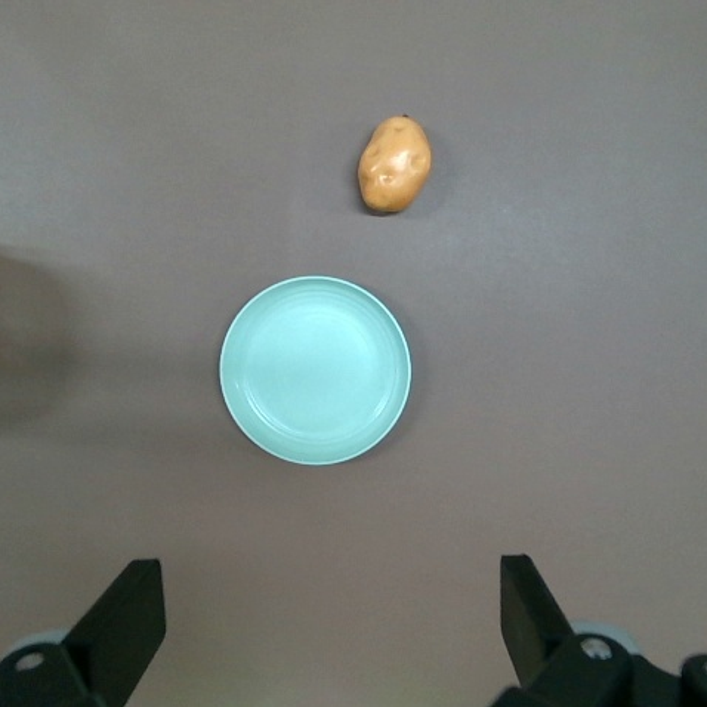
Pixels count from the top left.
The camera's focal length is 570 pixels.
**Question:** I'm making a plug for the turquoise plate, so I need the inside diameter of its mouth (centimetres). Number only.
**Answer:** 18.4

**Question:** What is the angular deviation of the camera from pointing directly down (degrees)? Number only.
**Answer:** 7

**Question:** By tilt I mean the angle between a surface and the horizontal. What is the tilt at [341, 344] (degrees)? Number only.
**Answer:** 1

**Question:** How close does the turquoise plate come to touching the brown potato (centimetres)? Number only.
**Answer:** 7.6

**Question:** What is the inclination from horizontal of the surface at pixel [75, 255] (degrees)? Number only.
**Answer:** 0

